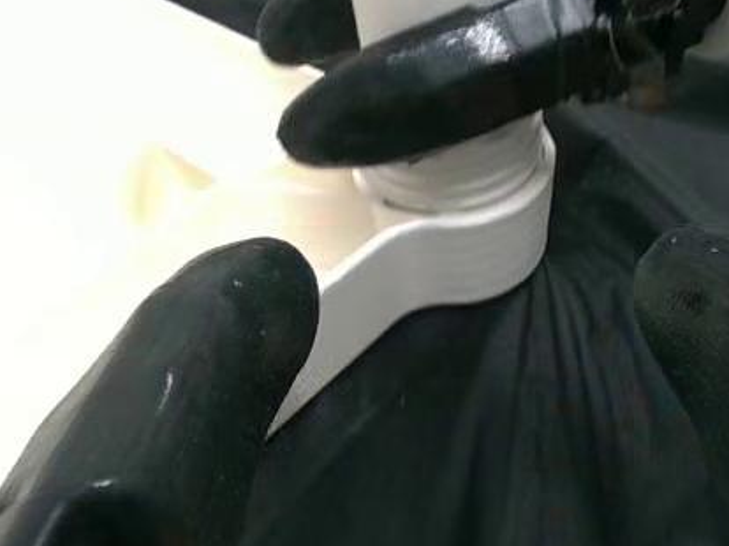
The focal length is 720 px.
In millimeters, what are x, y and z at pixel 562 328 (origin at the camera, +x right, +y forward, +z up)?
(55, 197, -15)

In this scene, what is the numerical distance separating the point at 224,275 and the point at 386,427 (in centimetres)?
11.4

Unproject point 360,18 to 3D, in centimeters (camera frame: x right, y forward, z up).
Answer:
(-0.1, 15.0, 5.5)

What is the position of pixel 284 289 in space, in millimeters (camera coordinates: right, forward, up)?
(-10, 91, -2)

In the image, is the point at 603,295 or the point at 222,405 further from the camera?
the point at 603,295

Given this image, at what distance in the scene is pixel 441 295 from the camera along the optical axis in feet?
0.65

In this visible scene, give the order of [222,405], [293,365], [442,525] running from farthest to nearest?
[442,525]
[293,365]
[222,405]

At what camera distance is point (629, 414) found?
0.18m

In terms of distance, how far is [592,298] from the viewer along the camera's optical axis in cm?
20.2

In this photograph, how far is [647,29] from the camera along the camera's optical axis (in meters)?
0.13

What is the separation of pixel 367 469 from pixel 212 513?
0.389ft

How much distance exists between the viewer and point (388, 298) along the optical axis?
7.48 inches

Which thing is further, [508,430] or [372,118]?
[508,430]

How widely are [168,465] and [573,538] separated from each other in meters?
0.13

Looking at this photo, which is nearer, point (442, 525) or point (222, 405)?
point (222, 405)

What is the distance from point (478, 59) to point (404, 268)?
71 mm

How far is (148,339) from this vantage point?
7.1cm

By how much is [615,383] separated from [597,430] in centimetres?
1.4

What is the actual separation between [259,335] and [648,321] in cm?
5.3

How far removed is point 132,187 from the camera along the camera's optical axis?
0.23 metres

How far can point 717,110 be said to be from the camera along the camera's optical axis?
24.5 centimetres

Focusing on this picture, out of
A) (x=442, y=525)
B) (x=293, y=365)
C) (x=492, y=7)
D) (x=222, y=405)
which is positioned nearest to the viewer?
(x=222, y=405)

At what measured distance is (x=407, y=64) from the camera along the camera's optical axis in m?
0.13
